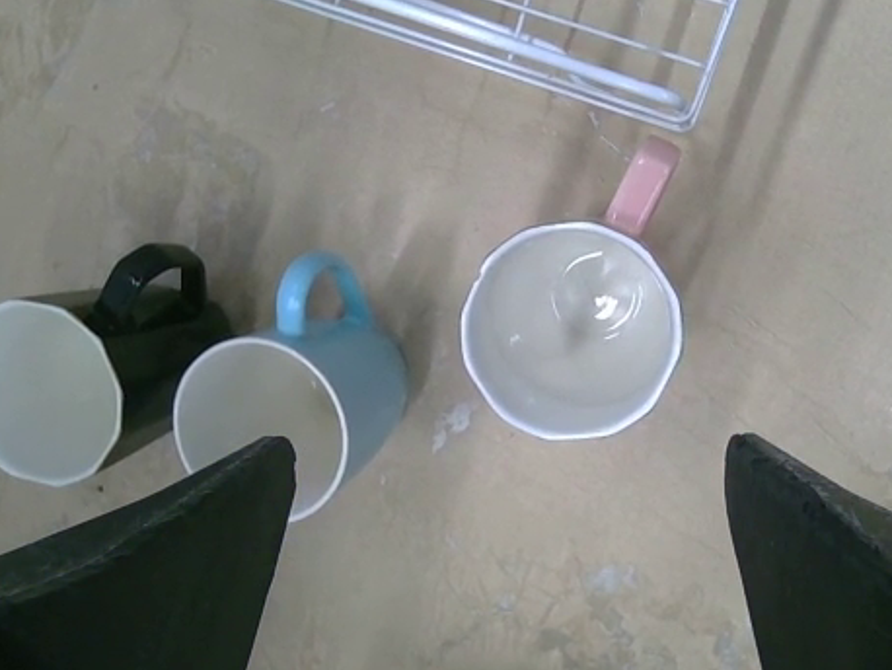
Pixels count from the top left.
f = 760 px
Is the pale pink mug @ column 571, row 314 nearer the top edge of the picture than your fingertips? Yes
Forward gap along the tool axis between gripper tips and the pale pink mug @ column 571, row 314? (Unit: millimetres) About 188 millimetres
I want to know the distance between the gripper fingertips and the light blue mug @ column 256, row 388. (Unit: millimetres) About 255 millimetres
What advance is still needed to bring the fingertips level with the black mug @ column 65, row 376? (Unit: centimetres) About 12.5 centimetres
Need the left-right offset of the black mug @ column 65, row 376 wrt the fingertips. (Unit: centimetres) Left 20.3 centimetres
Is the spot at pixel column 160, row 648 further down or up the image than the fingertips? Down
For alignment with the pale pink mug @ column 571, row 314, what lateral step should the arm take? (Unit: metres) Right 0.021 metres
